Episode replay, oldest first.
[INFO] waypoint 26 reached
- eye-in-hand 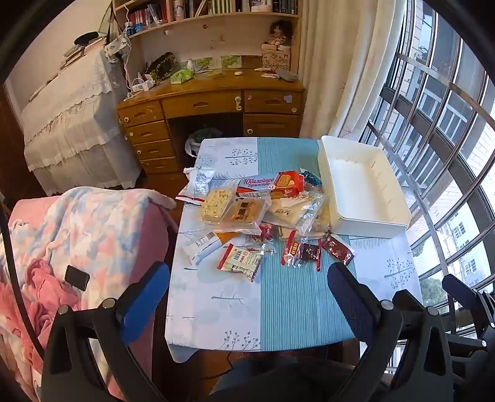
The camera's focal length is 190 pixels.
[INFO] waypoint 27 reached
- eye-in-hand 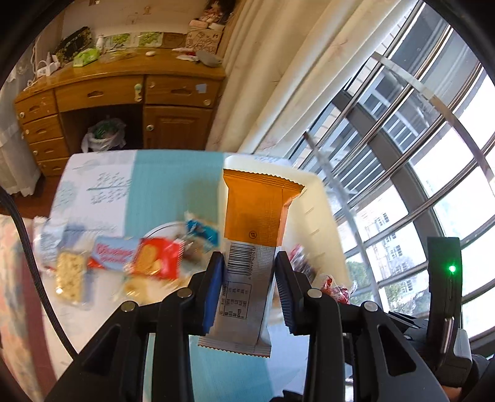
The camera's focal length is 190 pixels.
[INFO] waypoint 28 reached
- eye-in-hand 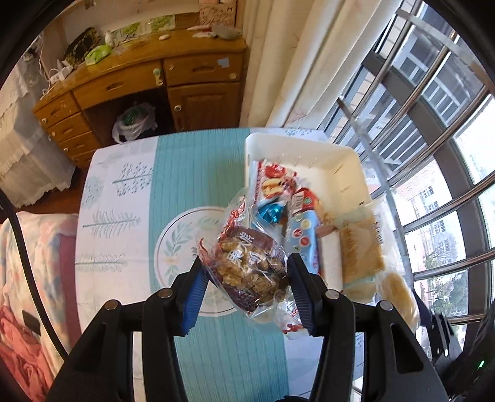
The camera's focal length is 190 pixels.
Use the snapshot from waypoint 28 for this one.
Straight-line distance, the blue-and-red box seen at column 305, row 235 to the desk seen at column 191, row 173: 261 mm.
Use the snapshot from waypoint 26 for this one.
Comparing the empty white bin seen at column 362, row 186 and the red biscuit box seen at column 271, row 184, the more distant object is the empty white bin.
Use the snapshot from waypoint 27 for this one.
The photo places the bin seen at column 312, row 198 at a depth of 461 mm.
